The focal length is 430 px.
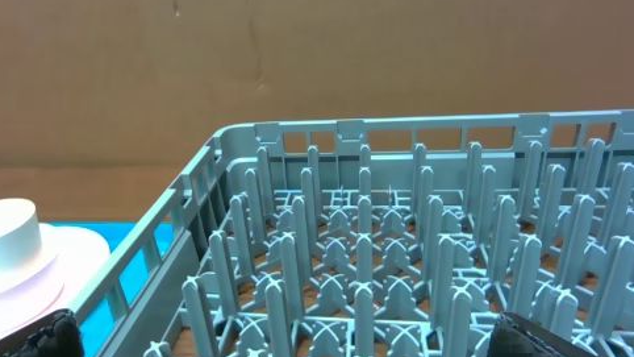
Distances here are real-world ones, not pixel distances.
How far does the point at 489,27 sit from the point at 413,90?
0.114 m

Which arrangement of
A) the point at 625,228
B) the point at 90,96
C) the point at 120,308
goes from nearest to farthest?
the point at 120,308 → the point at 625,228 → the point at 90,96

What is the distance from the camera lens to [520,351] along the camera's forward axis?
0.284 ft

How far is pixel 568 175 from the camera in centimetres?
46.6

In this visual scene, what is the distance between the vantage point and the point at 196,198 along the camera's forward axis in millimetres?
402

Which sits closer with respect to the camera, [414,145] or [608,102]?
[414,145]

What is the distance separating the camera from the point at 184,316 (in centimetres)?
35.0

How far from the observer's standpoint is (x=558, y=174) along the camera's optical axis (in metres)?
0.382

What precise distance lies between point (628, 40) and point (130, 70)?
640 millimetres

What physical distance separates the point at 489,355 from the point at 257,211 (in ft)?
1.160

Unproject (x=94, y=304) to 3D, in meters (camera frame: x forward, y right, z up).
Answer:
(0.243, -0.133, -0.075)

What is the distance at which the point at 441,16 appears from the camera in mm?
532

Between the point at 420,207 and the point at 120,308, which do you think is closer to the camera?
the point at 120,308

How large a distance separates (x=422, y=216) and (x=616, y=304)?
0.169 meters

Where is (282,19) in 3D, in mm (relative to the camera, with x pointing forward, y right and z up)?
(550, -46, 206)

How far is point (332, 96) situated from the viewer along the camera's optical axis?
23.27 inches

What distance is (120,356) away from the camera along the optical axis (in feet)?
0.860

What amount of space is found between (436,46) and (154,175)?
1.446 ft

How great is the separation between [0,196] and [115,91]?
238mm

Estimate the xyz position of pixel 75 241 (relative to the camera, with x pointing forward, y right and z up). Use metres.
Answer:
(0.424, -0.252, -0.066)

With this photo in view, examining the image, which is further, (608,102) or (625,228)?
(608,102)

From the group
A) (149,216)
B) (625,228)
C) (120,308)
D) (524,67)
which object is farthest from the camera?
(524,67)

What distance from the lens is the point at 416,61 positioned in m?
0.558
